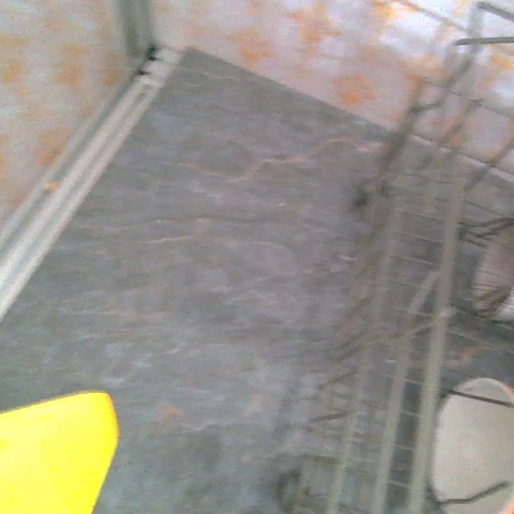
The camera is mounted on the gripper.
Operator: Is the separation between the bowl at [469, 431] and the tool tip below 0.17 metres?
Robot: no
